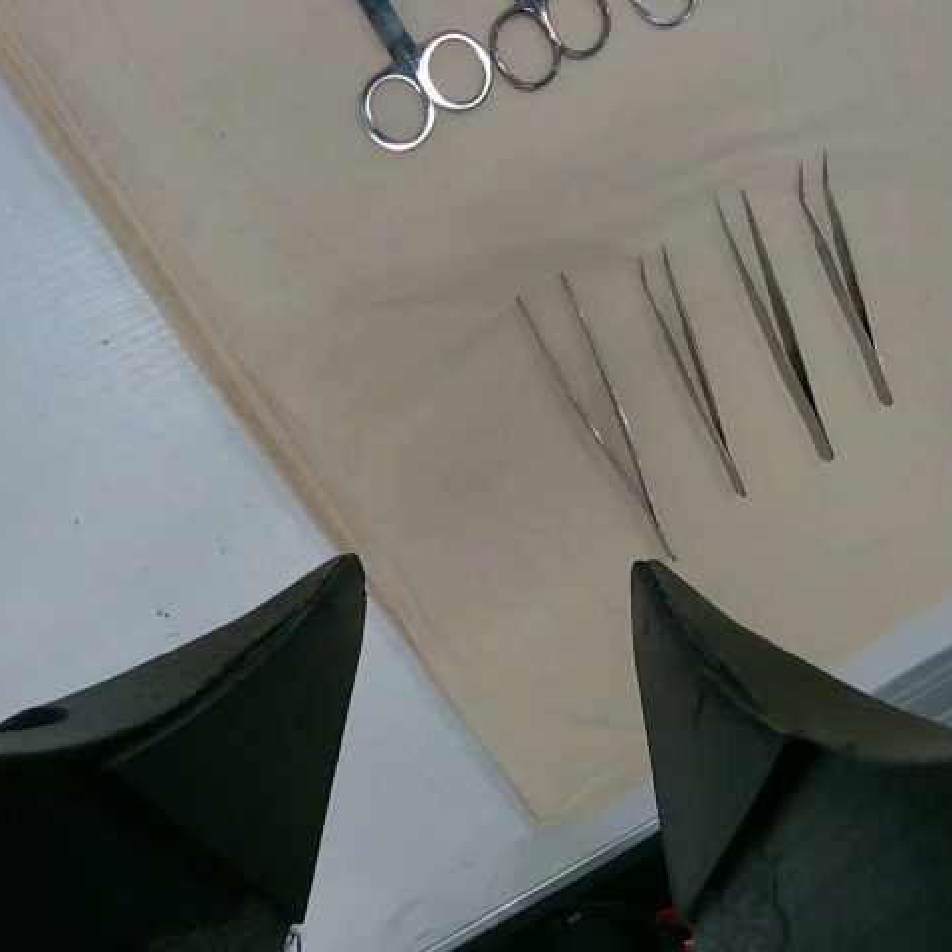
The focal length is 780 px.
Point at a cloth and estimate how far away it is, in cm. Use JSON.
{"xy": [338, 278], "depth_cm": 30.5}
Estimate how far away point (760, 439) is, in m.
0.357
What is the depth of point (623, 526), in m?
0.357
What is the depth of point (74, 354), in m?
0.298
